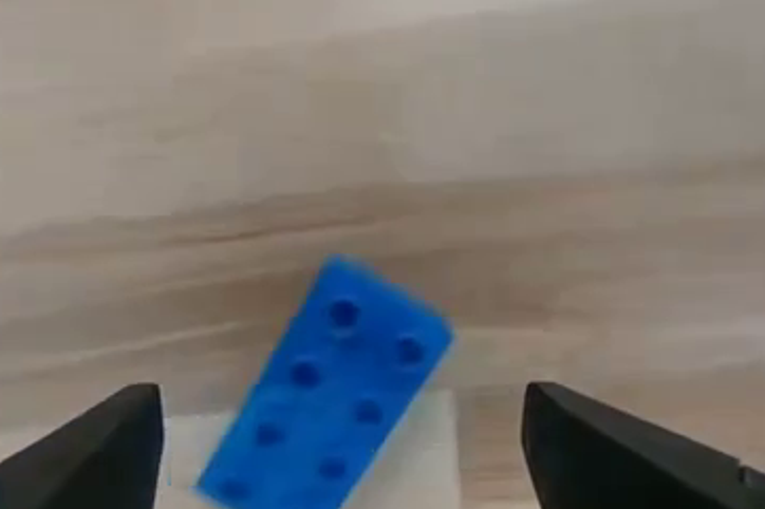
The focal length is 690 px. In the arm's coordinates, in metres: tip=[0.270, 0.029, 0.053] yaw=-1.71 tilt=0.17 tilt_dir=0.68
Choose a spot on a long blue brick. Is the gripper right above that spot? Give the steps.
Long blue brick: pixel (324, 402)
Where the gripper would land: (361, 318)
Gap right in the picture ≈ -0.008 m
Gap up in the picture ≈ -0.020 m
Picture right, in the arm's axes = (cos(yaw), sin(yaw)) = (cos(-1.71), sin(-1.71)) = (-0.139, -0.990)
Picture up, in the arm's axes = (-sin(yaw), cos(yaw)) = (0.990, -0.139)
Move = gap right × picture right + gap up × picture up = -0.008 × (-0.139, -0.990) + (-0.020) × (0.990, -0.139) = (-0.019, 0.011) m
Goal = tip + move = (0.270, 0.029) + (-0.019, 0.011) = (0.251, 0.040) m
Distance to move = √((-0.019)² + 0.011²) = 0.022 m
Lined up (within 0.02 m)? 0.022 ≥ 0.02, so no
